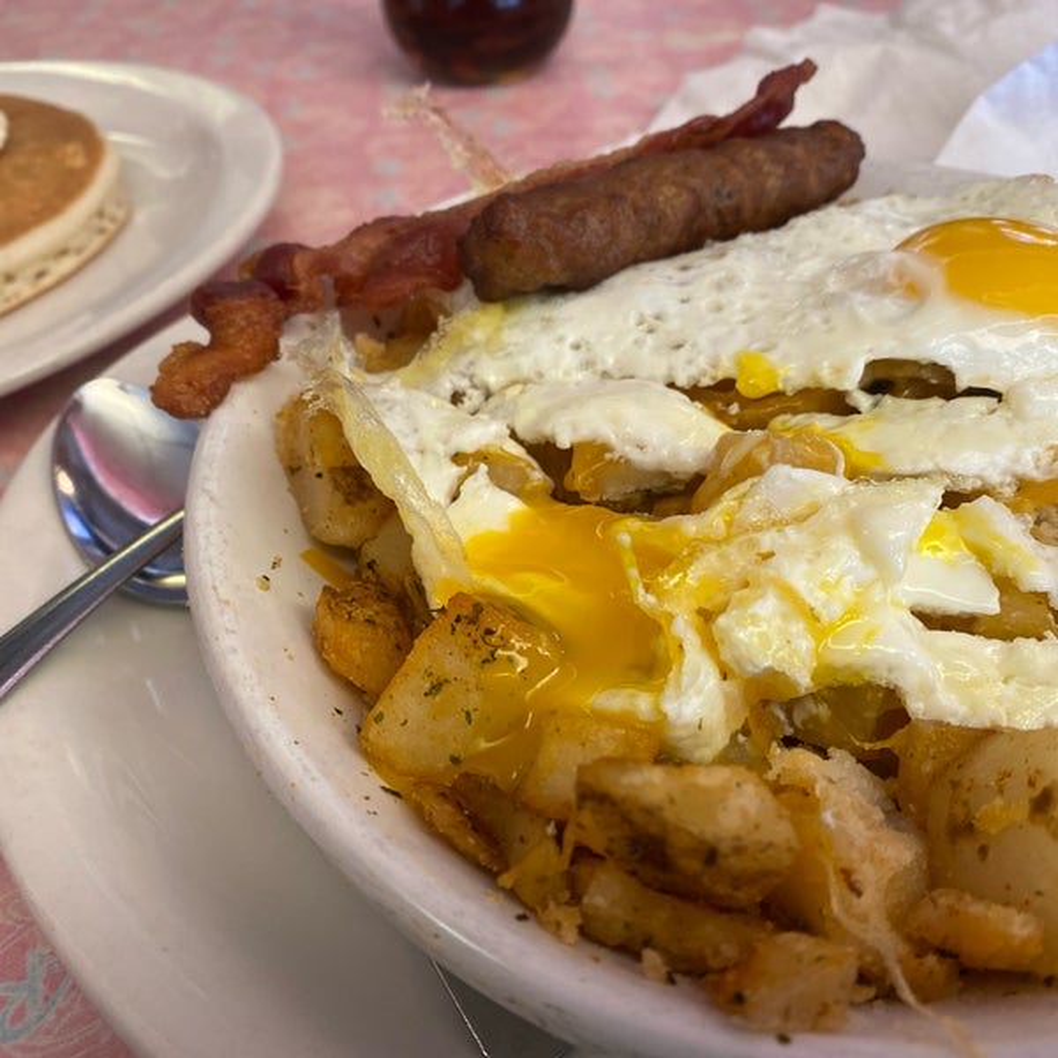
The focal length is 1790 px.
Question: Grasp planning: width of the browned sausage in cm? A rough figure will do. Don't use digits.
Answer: Two centimetres

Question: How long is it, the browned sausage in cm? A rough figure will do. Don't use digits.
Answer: Eight centimetres

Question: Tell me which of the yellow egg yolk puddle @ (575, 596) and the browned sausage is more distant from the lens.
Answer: The browned sausage

